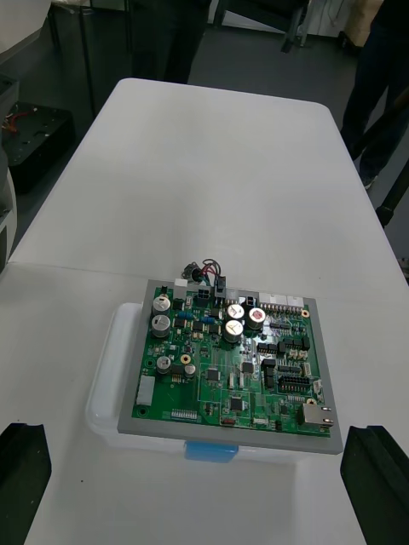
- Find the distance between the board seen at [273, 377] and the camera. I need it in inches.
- About 12.3 in.
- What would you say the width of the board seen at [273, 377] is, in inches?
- My estimate is 6.7 in.
